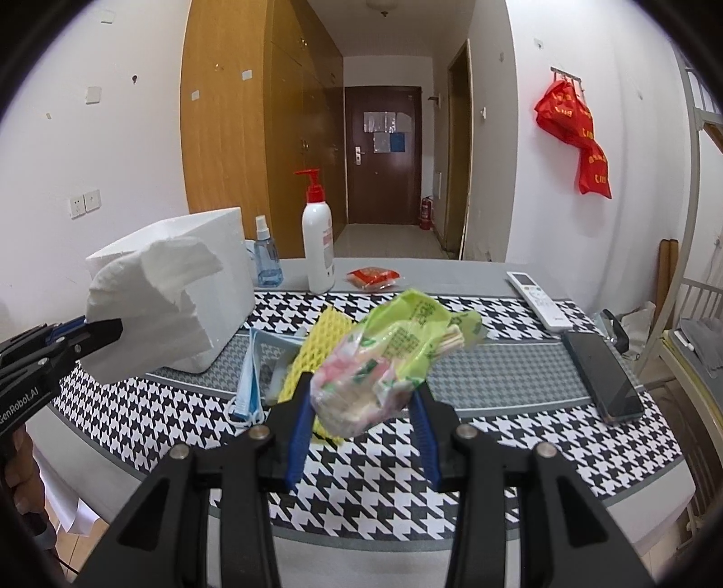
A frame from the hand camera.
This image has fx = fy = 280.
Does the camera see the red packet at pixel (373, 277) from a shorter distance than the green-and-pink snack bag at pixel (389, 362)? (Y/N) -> N
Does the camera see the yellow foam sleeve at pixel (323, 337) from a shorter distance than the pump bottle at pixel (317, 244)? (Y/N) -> Y
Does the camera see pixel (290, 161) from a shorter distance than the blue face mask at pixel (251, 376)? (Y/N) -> N
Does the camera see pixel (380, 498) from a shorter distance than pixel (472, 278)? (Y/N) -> Y
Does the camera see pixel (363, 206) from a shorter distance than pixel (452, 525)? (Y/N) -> N
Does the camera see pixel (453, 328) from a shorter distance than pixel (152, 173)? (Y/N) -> Y
